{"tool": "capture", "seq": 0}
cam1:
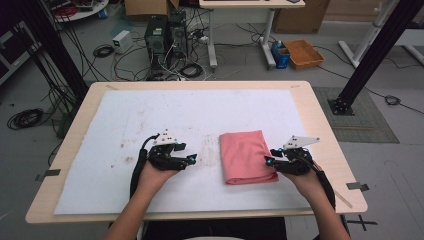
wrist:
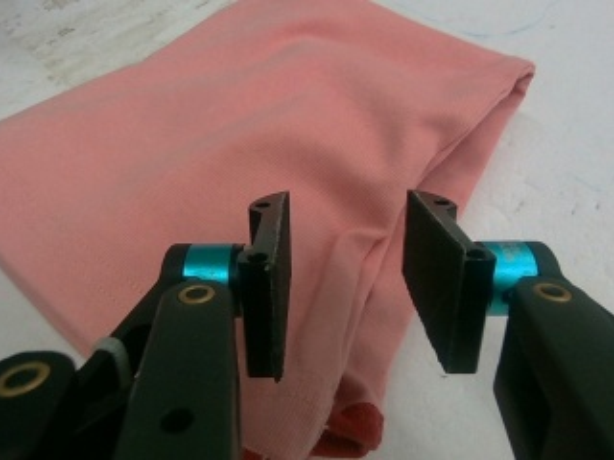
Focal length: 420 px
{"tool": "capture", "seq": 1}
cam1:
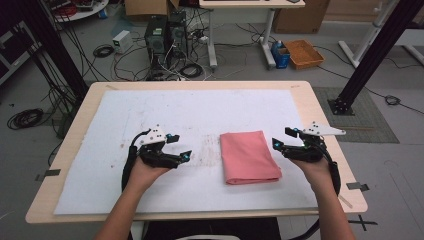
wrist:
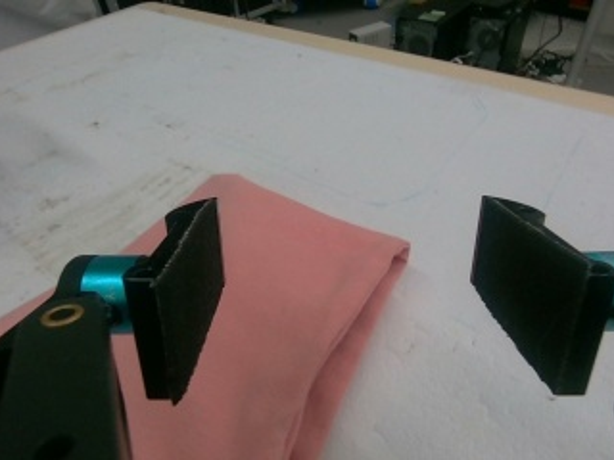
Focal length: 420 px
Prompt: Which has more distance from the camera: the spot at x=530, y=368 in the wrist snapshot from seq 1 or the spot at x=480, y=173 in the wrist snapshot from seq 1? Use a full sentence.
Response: Between the spot at x=480, y=173 in the wrist snapshot from seq 1 and the spot at x=530, y=368 in the wrist snapshot from seq 1, the more distant from the lens is the spot at x=480, y=173 in the wrist snapshot from seq 1.

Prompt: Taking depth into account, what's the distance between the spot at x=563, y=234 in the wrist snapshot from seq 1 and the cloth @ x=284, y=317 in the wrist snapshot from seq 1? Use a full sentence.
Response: The vector from the spot at x=563, y=234 in the wrist snapshot from seq 1 to the cloth @ x=284, y=317 in the wrist snapshot from seq 1 has a length of 17.3 centimetres.

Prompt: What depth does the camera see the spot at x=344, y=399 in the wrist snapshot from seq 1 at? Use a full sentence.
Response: In camera coordinates, the spot at x=344, y=399 in the wrist snapshot from seq 1 has a depth of 18.5 centimetres.

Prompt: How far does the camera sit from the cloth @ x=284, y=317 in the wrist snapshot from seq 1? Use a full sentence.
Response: From the lens, the cloth @ x=284, y=317 in the wrist snapshot from seq 1 is about 21.4 centimetres away.

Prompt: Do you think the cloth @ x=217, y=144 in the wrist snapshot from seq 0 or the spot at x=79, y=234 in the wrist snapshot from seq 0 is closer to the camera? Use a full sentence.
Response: Between the cloth @ x=217, y=144 in the wrist snapshot from seq 0 and the spot at x=79, y=234 in the wrist snapshot from seq 0, the one that comes first in depth is the spot at x=79, y=234 in the wrist snapshot from seq 0.

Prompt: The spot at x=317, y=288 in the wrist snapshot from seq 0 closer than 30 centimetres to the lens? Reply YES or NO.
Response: YES

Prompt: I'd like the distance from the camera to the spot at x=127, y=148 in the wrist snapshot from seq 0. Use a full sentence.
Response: From the look of it, the spot at x=127, y=148 in the wrist snapshot from seq 0 is 15.6 centimetres from the camera.

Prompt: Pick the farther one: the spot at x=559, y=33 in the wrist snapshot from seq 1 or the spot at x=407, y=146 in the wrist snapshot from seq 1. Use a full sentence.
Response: Comparing the spot at x=559, y=33 in the wrist snapshot from seq 1 with the spot at x=407, y=146 in the wrist snapshot from seq 1, the object at greater depth is the spot at x=559, y=33 in the wrist snapshot from seq 1.

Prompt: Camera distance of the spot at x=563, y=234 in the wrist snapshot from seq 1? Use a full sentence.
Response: The photo places the spot at x=563, y=234 in the wrist snapshot from seq 1 at a depth of 24.8 centimetres.

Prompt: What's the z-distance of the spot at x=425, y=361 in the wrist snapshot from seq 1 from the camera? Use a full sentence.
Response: The range from the camera to the spot at x=425, y=361 in the wrist snapshot from seq 1 is 19.5 centimetres.

